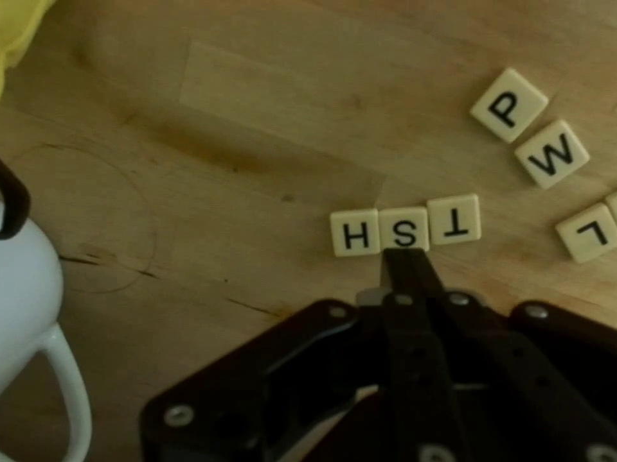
Question: Depth to the spot at [250, 260], please.
(A) 20 cm (B) 11 cm (C) 3 cm (D) 6 cm
Answer: A

Question: Measured from the camera, is the spot at [610, 267] farther than the spot at [49, 416]?
(A) Yes (B) No
Answer: B

Question: Now find how far the spot at [373, 137] is from the spot at [459, 47].
(A) 6 cm (B) 4 cm (C) 9 cm
Answer: B

Question: Which of the two, the spot at [373, 137] or the spot at [266, 300], is further from the camera?
(A) the spot at [266, 300] (B) the spot at [373, 137]
Answer: A

Question: Depth of the spot at [338, 193] from the viewer?
(A) 39 cm (B) 27 cm (C) 18 cm
Answer: C

